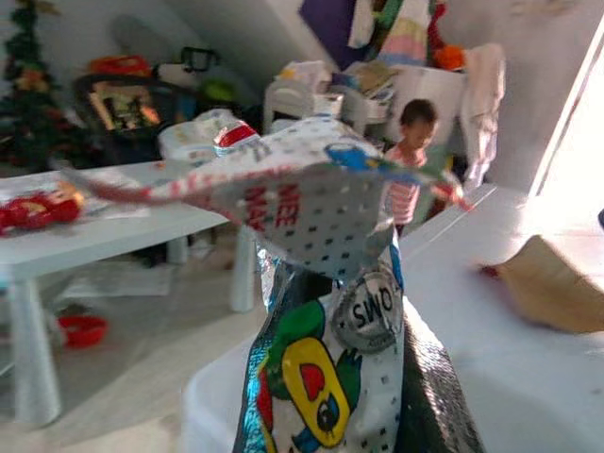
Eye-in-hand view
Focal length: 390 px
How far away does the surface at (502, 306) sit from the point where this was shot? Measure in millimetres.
Maybe 348 mm.
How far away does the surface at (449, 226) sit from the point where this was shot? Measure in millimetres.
Maybe 534 mm.
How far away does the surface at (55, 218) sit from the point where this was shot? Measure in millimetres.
Maybe 916 mm.
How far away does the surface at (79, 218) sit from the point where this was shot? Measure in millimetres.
Maybe 987 mm.
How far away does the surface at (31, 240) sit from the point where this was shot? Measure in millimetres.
Maybe 876 mm.
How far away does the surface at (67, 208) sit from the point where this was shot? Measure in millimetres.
Maybe 926 mm.
